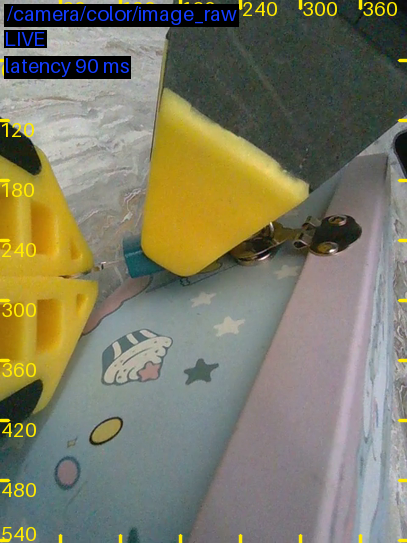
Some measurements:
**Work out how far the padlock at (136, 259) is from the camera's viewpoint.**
roughly 89 mm

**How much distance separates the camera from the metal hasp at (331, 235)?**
roughly 83 mm

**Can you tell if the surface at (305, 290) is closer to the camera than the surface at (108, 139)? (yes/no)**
yes

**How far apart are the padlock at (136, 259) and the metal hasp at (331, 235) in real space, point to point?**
roughly 51 mm

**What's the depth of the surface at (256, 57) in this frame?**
roughly 61 mm

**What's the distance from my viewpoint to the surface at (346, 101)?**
roughly 64 mm

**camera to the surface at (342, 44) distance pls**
roughly 62 mm

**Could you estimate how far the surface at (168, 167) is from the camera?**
roughly 68 mm

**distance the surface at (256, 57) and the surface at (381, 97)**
roughly 26 mm

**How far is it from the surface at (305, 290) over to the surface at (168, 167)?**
roughly 38 mm

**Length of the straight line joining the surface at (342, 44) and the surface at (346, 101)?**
roughly 10 mm

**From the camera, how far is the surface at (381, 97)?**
roughly 65 mm

